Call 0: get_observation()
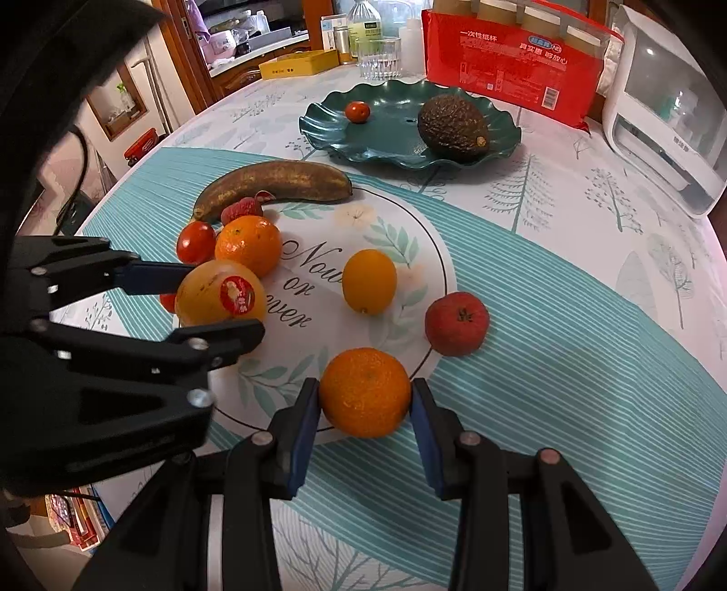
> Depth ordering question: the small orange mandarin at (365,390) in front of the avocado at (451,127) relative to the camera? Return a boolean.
true
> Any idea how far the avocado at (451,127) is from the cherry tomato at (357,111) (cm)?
12.9 cm
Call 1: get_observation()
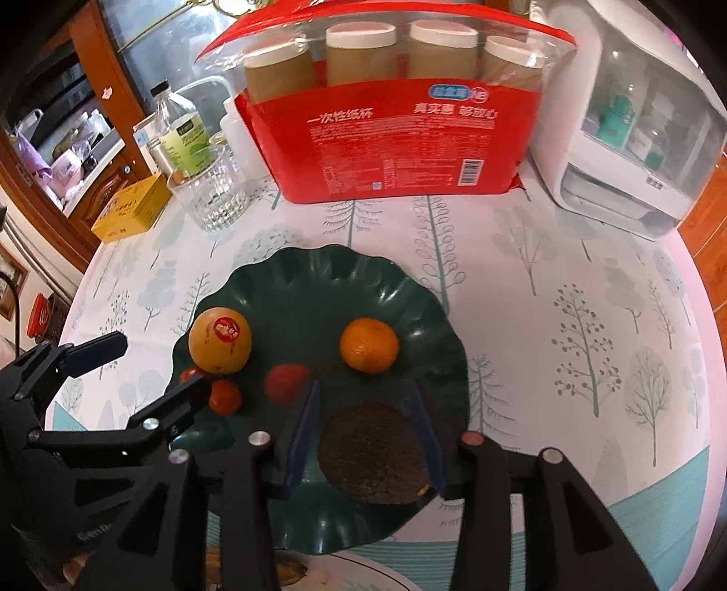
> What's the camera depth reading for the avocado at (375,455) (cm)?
13.0 cm
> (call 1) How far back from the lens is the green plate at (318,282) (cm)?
23.1 cm
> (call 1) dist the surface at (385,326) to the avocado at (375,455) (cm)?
9.0 cm
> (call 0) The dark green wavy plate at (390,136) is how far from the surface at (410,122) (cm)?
4.2 cm
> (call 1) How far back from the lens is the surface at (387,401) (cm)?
19.0 cm
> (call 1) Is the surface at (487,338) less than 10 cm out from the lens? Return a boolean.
false
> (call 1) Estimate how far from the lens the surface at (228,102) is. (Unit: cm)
24.3 cm
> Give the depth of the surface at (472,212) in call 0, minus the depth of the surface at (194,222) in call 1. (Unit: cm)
-12.8 cm
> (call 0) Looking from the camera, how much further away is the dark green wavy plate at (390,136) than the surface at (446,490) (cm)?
18.1 cm
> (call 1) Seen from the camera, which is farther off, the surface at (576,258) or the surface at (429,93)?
the surface at (576,258)
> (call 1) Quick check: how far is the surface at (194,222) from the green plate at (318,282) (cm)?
24.3 cm
